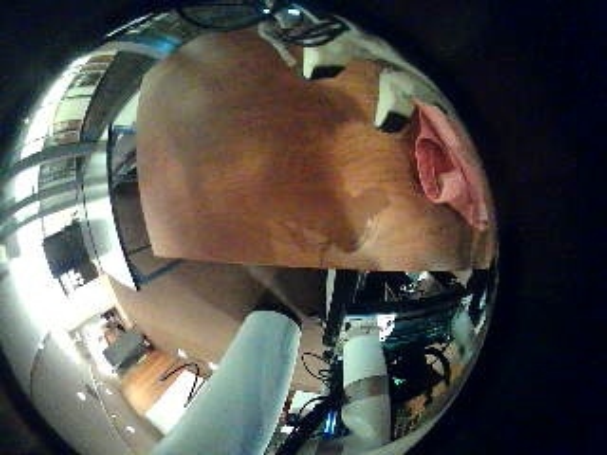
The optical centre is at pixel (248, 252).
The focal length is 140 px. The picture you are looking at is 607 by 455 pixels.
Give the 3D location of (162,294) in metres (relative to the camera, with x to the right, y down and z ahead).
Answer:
(-1.372, 0.692, 2.046)

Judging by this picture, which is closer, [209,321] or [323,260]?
[323,260]

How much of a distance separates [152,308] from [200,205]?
3194mm

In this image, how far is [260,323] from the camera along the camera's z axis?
3.280 ft

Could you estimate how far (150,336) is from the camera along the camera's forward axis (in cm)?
373.6

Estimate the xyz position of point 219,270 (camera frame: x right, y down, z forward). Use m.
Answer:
(-0.260, 0.168, 1.313)

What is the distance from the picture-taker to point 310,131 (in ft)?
0.442

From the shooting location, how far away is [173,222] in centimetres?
27.7

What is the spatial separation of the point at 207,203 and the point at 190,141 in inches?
4.77

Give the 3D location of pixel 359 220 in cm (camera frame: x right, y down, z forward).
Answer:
(14.6, -4.1, 15.1)

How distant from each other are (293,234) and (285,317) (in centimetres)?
104.8

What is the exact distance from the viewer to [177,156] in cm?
21.8

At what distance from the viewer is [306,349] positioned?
1.277 metres

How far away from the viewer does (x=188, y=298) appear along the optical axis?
173.0 centimetres

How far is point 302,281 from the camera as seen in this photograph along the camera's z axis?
1014mm

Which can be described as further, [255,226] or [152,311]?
[152,311]

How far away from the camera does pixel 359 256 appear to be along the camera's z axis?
165 mm

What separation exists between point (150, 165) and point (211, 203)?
0.647 feet

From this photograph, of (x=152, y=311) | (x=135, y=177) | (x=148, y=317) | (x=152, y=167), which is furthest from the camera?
(x=148, y=317)

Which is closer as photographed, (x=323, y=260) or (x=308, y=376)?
(x=323, y=260)

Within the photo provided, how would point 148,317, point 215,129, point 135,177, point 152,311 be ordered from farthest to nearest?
point 148,317, point 152,311, point 135,177, point 215,129

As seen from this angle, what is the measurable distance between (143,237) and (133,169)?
0.915m

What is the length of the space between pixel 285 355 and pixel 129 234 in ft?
8.108
